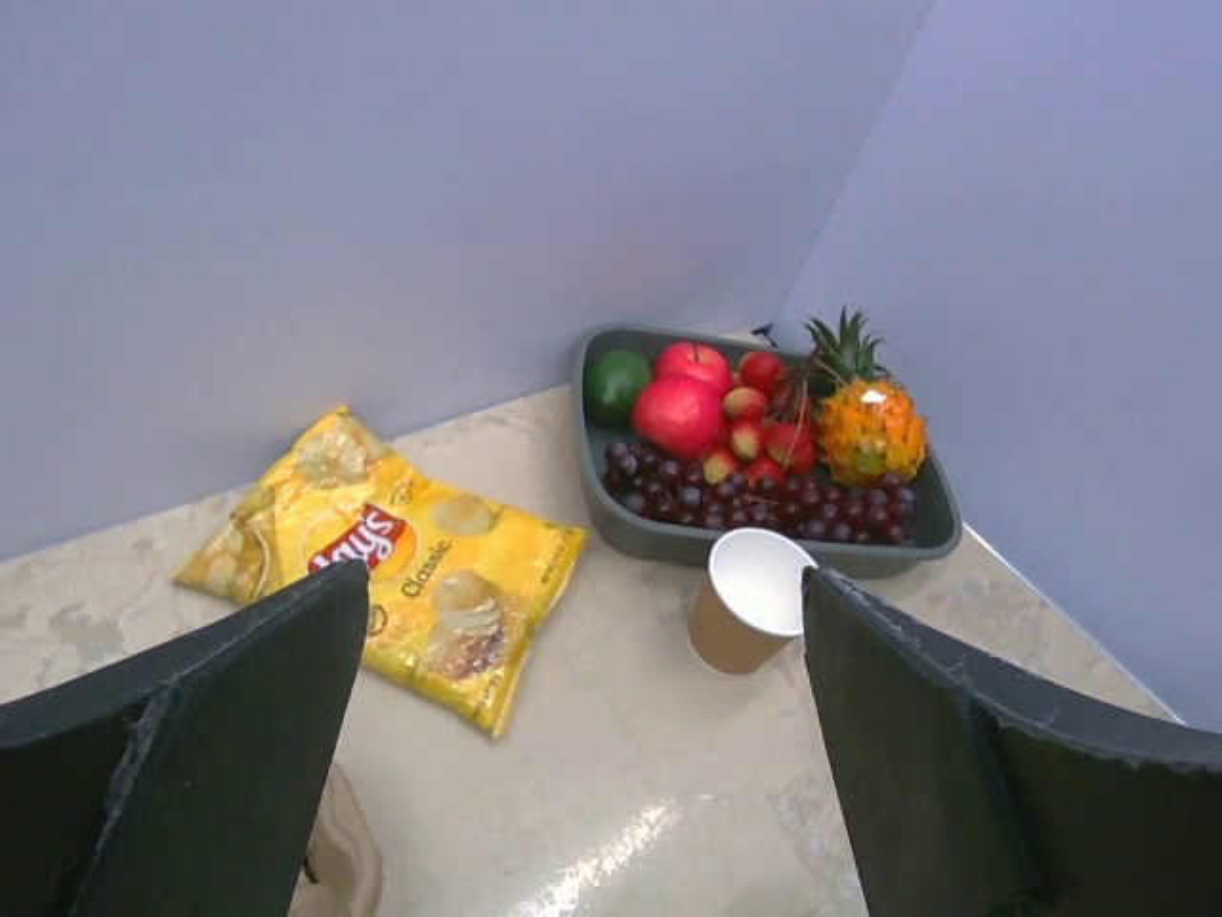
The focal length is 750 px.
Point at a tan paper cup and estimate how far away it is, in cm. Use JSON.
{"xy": [745, 619], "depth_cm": 49.2}
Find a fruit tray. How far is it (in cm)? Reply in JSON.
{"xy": [631, 533], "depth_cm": 58.0}
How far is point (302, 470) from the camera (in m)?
0.547
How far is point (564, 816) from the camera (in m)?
0.466
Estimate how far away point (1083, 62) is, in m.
0.615
